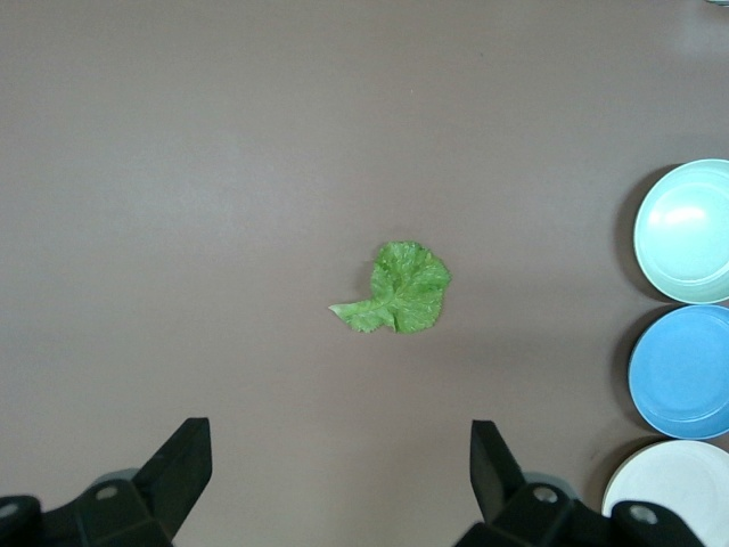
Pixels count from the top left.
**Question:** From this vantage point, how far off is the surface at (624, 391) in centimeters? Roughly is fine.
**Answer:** 65

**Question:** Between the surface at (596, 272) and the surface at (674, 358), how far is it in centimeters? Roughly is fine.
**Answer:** 17

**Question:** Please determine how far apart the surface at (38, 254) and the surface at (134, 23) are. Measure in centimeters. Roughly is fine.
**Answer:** 35

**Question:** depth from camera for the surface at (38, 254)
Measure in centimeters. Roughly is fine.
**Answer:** 62

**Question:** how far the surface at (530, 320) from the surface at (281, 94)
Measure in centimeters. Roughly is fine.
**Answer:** 47

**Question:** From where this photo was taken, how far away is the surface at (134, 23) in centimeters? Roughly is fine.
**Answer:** 59

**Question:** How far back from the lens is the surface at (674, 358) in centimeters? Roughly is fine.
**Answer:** 64

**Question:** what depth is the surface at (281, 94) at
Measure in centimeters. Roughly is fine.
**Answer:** 60

